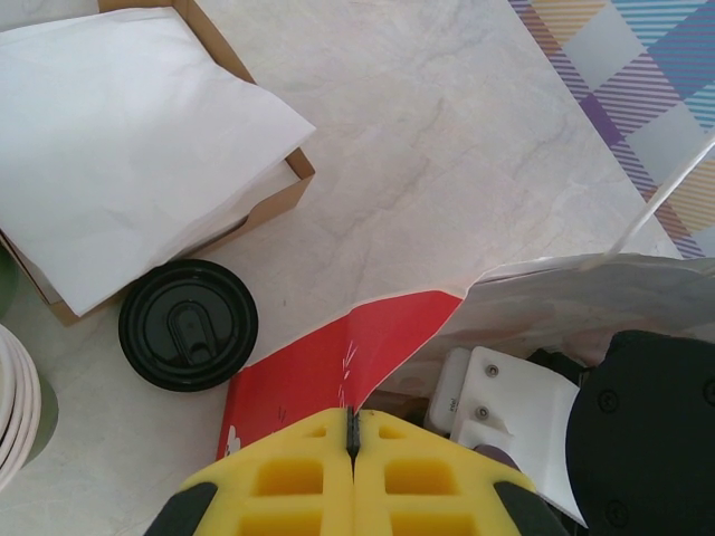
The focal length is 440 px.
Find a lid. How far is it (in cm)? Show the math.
Location: (190, 315)
Edges: (120, 325), (257, 325)
Apparent span = 257 - 120 = 137 px
Real span ≈ 9.1 cm
Distance from the camera = focal length × real span / apparent span = 440 × 9.1 / 137 = 29.2 cm
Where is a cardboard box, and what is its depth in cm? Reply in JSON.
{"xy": [282, 201], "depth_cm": 36.1}
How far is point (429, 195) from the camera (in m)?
0.465
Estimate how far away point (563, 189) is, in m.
0.555
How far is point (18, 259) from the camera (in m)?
0.261
